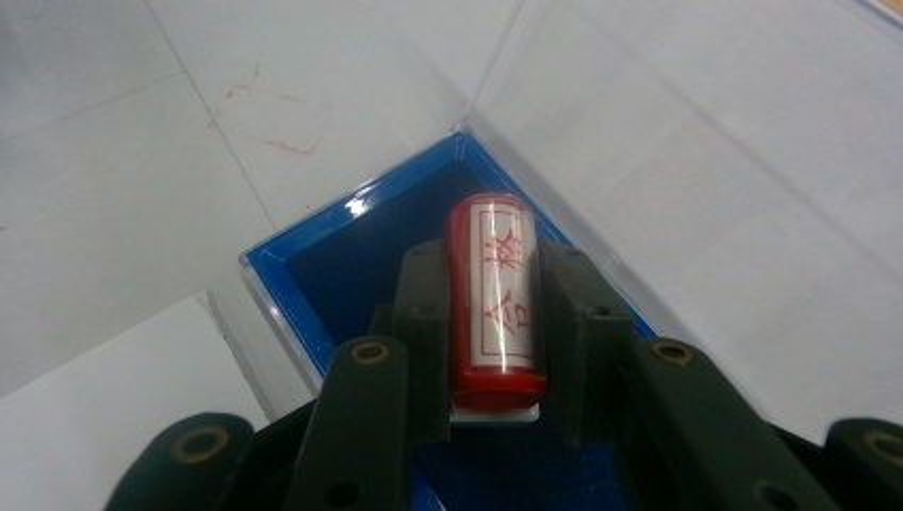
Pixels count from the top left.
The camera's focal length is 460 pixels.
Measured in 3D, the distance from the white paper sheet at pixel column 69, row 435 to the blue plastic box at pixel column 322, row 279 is 3.2 inches.
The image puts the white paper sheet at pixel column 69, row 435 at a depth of 5.0 inches.
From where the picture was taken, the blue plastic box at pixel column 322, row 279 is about 5.4 inches away.
